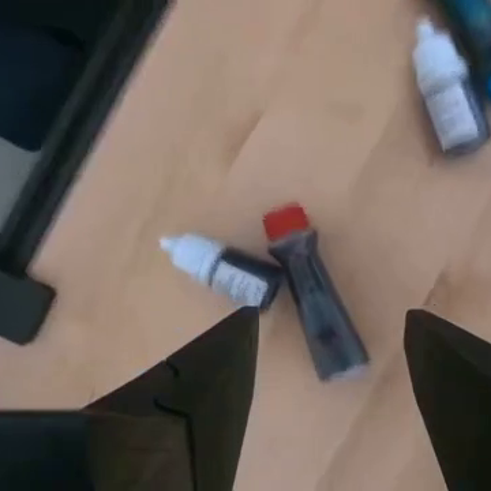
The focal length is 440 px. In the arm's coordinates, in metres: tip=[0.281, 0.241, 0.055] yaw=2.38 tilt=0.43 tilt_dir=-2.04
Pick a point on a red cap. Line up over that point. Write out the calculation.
Red cap: pixel (285, 220)
Going straight down, the gripper lands at: (347, 306)
Error right in the picture ≈ -0.023 m
Error up in the picture ≈ 0.031 m
Picture right, in the arm's axes = (cos(yaw), sin(yaw)) = (cos(2.38), sin(2.38)) = (-0.724, 0.690)
Picture up, in the arm's axes = (-sin(yaw), cos(yaw)) = (-0.690, -0.724)
Move = error right * picture right + error up * picture up = -0.023 * (-0.724, 0.690) + 0.031 * (-0.690, -0.724) = (-0.005, -0.038) m
New position = tip + move = (0.281, 0.241) + (-0.005, -0.038) = (0.276, 0.203) m
Distance to move = sqrt((-0.005)^2 + (-0.038)^2) = 0.038 m
Lined up to begin with (within 0.02 m)? 0.038 >= 0.02, so no
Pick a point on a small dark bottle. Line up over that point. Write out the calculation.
Small dark bottle: pixel (337, 349)
Going straight down, the gripper lands at: (347, 306)
Error right in the picture ≈ -0.004 m
Error up in the picture ≈ -0.015 m
Picture right, in the arm's axes = (cos(yaw), sin(yaw)) = (cos(2.38), sin(2.38)) = (-0.724, 0.690)
Picture up, in the arm's axes = (-sin(yaw), cos(yaw)) = (-0.690, -0.724)
Move = error right * picture right + error up * picture up = -0.004 * (-0.724, 0.690) + (-0.015) * (-0.690, -0.724) = (0.013, 0.008) m
New position = tip + move = (0.281, 0.241) + (0.013, 0.008) = (0.294, 0.249) m
Distance to move = sqrt(0.013^2 + 0.008^2) = 0.015 m
Lined up to begin with (within 0.02 m)? 0.015 < 0.02, so yes
